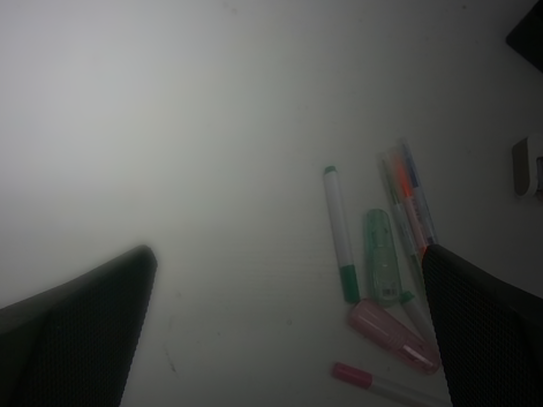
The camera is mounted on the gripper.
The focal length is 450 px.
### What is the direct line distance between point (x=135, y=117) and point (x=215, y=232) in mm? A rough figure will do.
~128 mm.

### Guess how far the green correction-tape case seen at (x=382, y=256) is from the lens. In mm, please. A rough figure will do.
~380 mm.

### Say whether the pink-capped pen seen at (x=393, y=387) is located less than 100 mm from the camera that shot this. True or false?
False.

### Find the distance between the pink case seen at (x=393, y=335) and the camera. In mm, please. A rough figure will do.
~360 mm.

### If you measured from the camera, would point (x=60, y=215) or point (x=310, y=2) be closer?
Point (x=60, y=215).

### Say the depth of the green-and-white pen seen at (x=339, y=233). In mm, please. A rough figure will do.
~391 mm.

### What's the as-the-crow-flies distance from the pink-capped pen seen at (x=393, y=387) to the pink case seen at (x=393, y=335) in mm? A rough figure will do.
~41 mm.

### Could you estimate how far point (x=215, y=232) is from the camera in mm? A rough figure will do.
~386 mm.

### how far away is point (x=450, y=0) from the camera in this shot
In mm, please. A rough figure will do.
~492 mm.

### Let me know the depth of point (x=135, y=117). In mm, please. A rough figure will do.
~413 mm.

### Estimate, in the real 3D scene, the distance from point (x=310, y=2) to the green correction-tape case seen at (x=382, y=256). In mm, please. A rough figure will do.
~278 mm.

